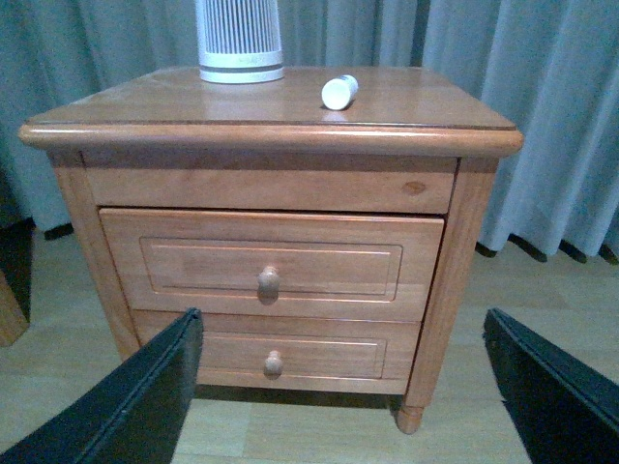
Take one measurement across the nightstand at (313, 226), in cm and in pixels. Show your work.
Real span ≈ 46.3 cm
Edges: (52, 164), (469, 264)
Apparent span = √((469 - 52)² + (264 - 164)²) = 429 px
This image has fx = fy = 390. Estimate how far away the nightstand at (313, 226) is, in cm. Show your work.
Distance = focal length · real span / apparent span = 390 · 46.3 / 429 = 42.1 cm
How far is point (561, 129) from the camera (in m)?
0.902
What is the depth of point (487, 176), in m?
0.378
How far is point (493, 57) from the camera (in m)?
0.802
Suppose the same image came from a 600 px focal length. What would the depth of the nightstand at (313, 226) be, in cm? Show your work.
Distance = focal length · real span / apparent span = 600 · 46.3 / 429 = 64.8 cm
